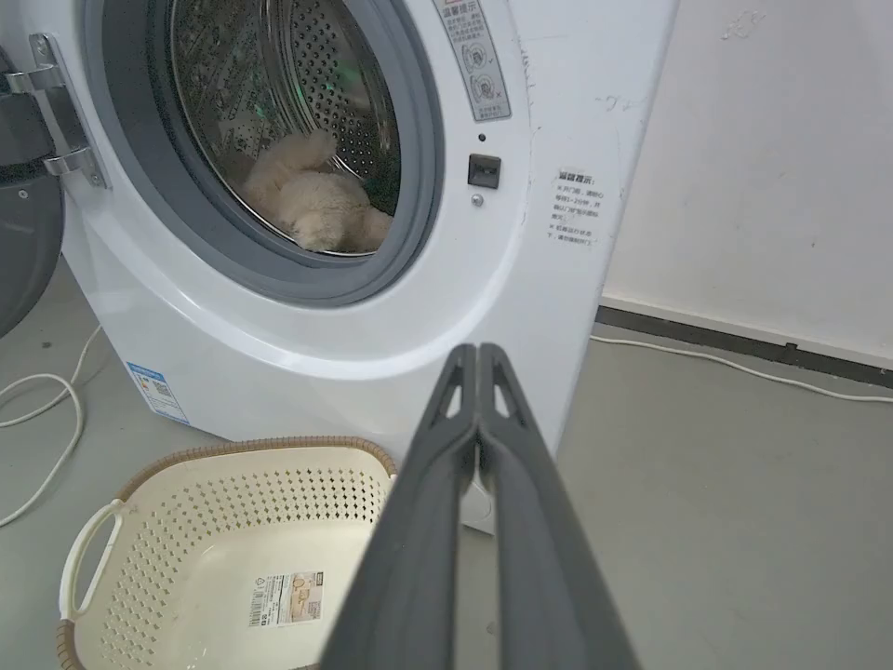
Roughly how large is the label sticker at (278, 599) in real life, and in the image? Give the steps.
True size ≈ 8.8 cm
Edges: (251, 599), (321, 599)
Apparent size = 321 - 251 = 70 px
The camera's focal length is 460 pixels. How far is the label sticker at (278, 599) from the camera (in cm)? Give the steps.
Depth = focal length × true size / apparent size = 460 × 8.8 / 70 = 57.8 cm
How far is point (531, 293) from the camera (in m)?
0.366
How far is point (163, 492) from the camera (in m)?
0.537
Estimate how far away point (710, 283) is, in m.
0.840
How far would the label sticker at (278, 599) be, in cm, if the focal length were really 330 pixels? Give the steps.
Depth = focal length × true size / apparent size = 330 × 8.8 / 70 = 41.5 cm
